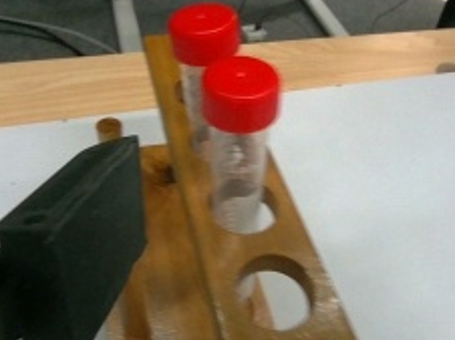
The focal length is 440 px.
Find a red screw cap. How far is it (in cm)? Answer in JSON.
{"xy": [240, 79], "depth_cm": 11.1}
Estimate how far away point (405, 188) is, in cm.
27.8
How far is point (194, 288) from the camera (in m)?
0.193
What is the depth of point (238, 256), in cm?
12.8
